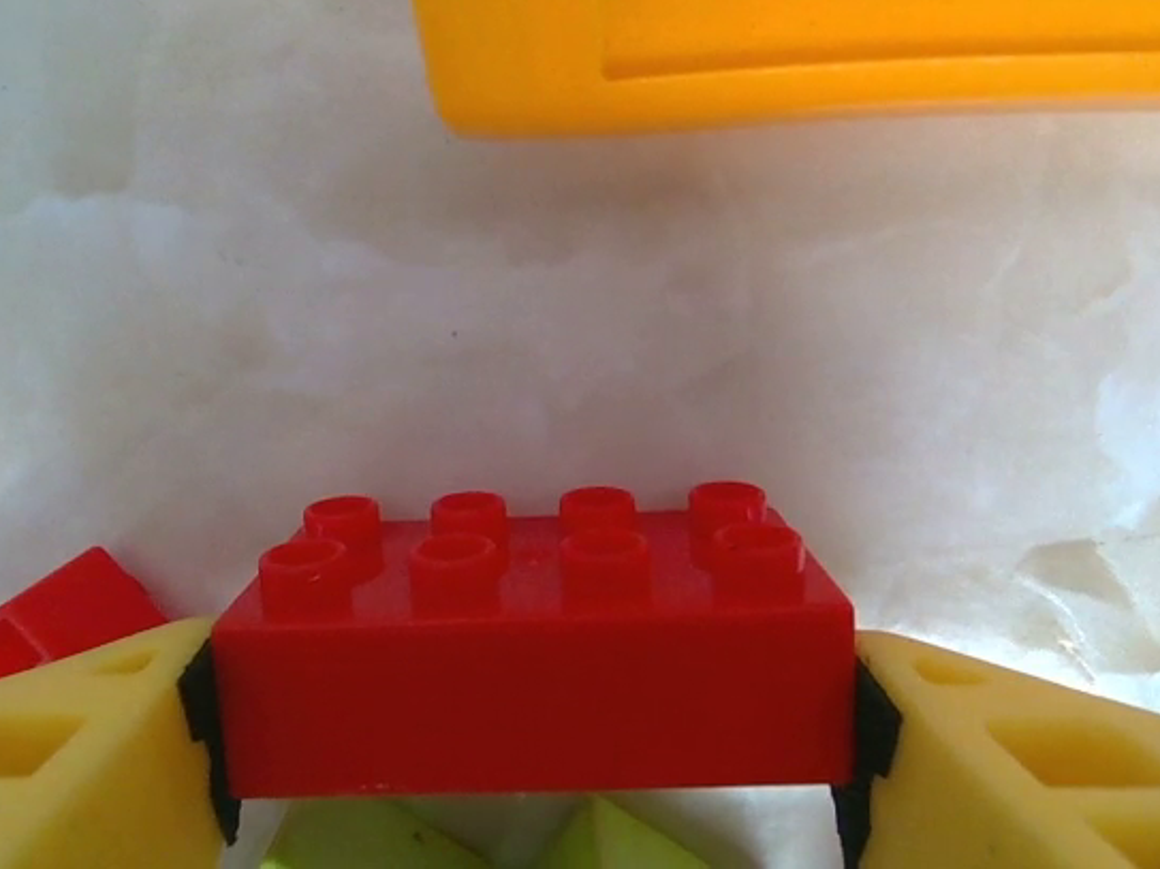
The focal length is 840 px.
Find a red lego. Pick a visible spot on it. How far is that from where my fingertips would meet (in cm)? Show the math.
Where the fingertips would meet: at (537, 670), depth ≈ 9.4 cm
Red lego: at (603, 645), depth ≈ 8.1 cm
Forward = object depth - fingertip depth = 8.1 - 9.4 = -1.3 cm
Right of the fingertips ≈ 0.6 cm
Down from the fingertips ≈ -0.7 cm
Total distance = √(forward² + right² + down²) = √((-1.3)² + 0.6² + (-0.7)²) = 1.6 cm
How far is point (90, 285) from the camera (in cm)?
11.1
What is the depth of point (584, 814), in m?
0.112
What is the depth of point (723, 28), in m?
0.070
